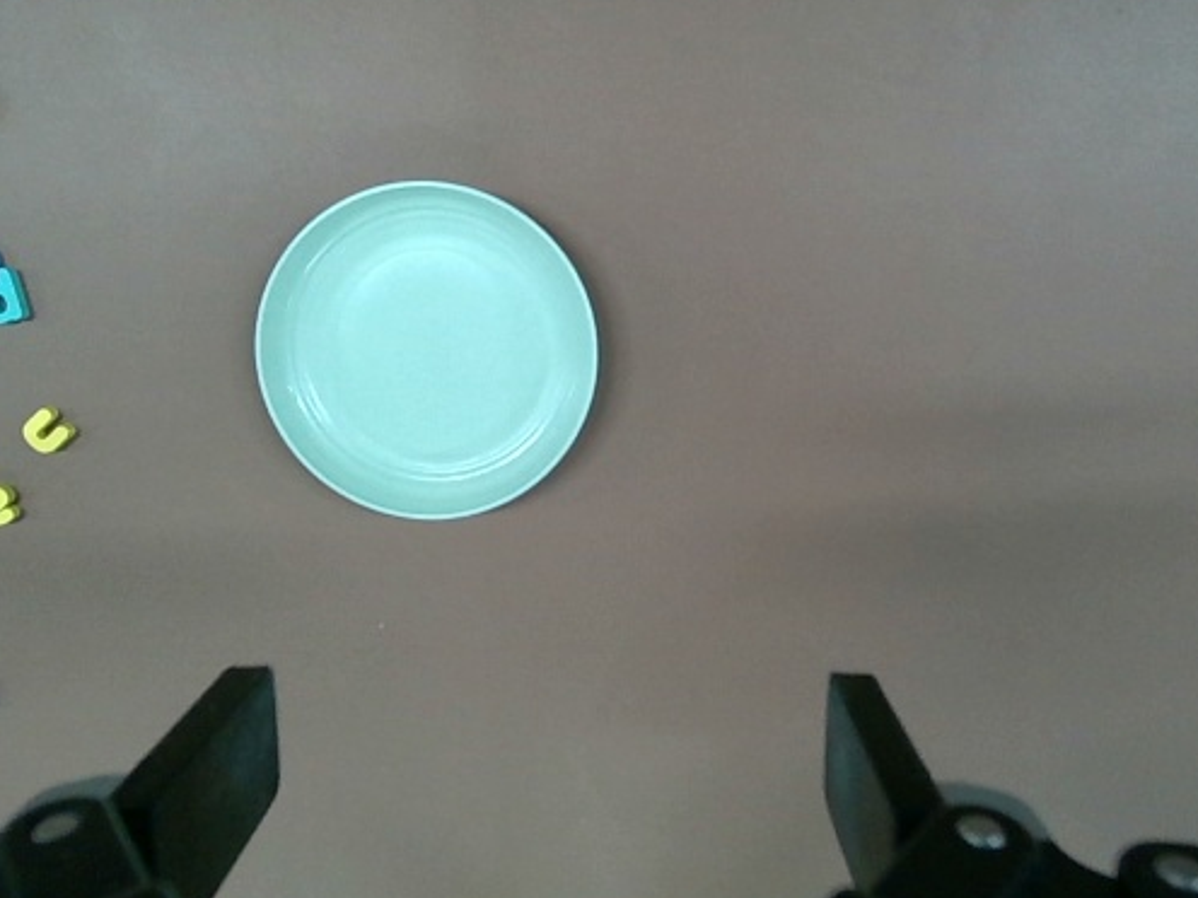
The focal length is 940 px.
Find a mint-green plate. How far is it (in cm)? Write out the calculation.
Location: (428, 351)
Endpoints: (304, 228), (549, 472)
Size in the image = sqrt((549 - 304)**2 + (472 - 228)**2) = 346 px
Real size ~ 20.0 cm
Depth = focal length * real size / size in the image = 940 * 20.0 / 346 = 54.3 cm
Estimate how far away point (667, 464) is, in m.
0.580
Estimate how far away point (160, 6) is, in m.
0.537
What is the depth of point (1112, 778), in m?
0.614
